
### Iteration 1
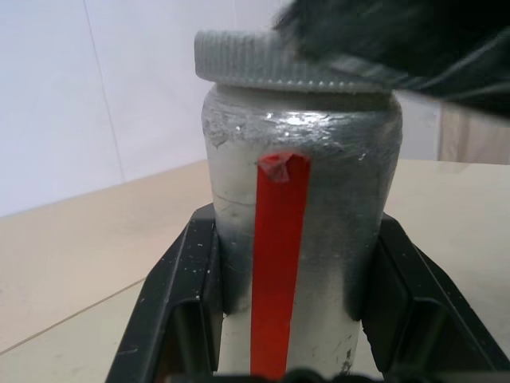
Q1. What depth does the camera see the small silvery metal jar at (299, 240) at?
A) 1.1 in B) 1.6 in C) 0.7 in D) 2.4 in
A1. D

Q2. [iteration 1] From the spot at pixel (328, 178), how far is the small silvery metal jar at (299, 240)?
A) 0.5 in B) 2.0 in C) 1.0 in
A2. A


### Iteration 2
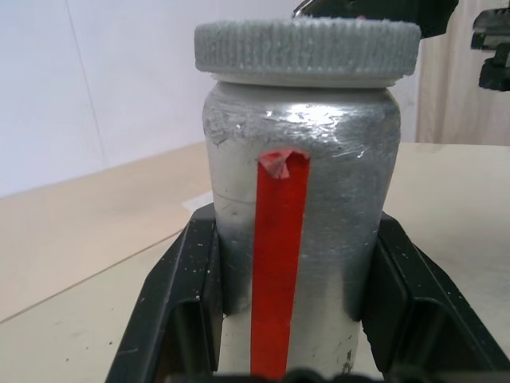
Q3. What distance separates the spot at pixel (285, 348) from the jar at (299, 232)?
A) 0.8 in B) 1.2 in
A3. B

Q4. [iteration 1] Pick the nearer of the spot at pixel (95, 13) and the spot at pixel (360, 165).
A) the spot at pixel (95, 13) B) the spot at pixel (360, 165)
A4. B

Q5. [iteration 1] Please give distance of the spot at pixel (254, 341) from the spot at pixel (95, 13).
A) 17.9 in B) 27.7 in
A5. B

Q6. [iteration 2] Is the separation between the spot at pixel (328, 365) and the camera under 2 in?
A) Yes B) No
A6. B

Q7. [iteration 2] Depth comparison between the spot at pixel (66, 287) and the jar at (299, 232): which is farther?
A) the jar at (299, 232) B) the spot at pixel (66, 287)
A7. B

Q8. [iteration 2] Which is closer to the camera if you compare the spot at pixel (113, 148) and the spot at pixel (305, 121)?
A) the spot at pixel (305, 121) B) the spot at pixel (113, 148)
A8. A

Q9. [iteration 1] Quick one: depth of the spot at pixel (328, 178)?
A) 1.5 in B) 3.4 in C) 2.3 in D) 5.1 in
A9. C

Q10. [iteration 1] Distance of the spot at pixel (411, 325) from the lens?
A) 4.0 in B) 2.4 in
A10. B

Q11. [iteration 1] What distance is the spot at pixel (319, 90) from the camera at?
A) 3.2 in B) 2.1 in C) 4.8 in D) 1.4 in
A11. B

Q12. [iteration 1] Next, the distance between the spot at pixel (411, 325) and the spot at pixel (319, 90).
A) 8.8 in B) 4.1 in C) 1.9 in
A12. C

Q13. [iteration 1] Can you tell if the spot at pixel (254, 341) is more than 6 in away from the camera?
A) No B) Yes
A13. A

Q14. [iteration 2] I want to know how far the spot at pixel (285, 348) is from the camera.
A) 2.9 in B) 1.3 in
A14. A

